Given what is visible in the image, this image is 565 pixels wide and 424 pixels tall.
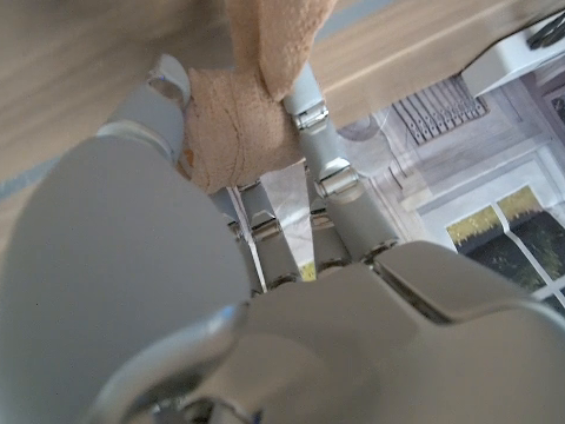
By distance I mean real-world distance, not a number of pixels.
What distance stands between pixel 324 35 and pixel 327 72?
5.7 centimetres

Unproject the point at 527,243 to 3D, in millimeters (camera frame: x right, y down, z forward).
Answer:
(350, 42, 424)

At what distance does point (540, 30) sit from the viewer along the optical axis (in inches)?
15.35

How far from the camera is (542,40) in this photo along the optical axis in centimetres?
39.0

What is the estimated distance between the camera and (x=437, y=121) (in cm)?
46.2

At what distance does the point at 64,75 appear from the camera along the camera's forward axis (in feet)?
0.40

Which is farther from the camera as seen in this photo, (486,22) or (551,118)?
(551,118)

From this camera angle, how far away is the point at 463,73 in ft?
1.53

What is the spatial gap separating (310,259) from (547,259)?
1.085 feet

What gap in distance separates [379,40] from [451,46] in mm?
156

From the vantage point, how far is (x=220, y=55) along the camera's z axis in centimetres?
16.1

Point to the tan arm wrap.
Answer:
[233, 134]

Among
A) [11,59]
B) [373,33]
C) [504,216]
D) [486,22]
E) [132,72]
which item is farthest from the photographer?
[504,216]

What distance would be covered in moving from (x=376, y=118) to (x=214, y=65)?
1.186 ft

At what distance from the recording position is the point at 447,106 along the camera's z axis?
1.536 feet

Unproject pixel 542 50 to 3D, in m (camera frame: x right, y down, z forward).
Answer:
(0.344, -0.199, 0.403)

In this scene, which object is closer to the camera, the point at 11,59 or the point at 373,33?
the point at 11,59

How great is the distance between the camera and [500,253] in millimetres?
415
